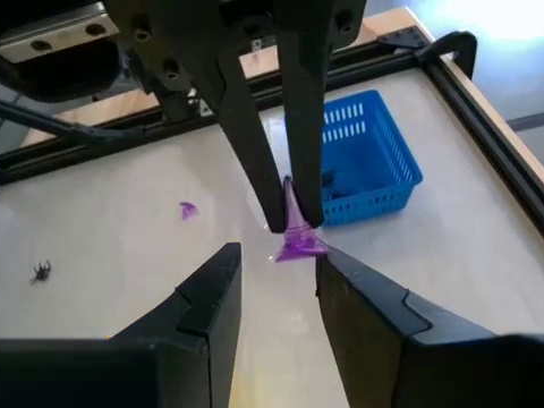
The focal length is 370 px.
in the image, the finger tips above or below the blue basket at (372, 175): Below
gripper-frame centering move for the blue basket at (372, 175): Right by 124 mm / down by 63 mm
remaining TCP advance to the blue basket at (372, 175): 309 mm
